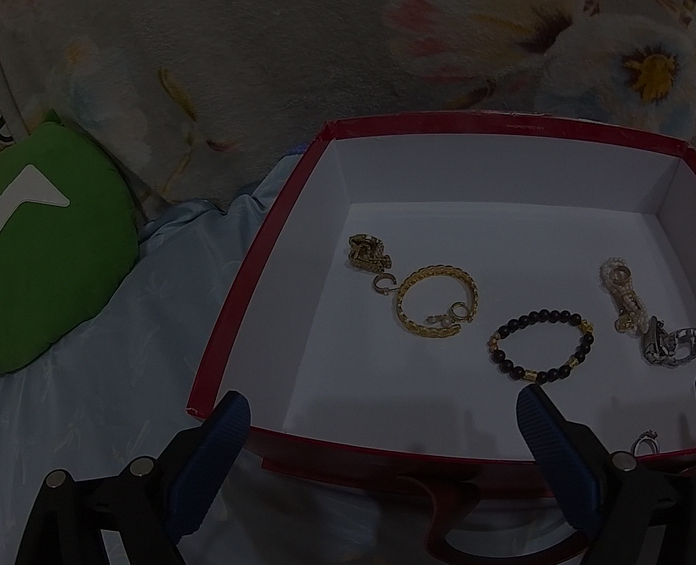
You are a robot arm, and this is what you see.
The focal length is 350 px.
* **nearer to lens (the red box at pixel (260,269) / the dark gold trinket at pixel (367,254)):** The red box.
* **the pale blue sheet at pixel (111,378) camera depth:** 10 inches.
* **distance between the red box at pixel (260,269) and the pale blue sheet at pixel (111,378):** 8 inches.
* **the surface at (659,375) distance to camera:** 6 inches.
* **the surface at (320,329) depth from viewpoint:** 10 inches.
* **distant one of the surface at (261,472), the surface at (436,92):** The surface at (436,92).
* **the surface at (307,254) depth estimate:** 10 inches.
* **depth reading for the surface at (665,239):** 9 inches.
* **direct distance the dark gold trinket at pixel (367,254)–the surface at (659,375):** 9 inches.
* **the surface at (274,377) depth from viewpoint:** 8 inches.
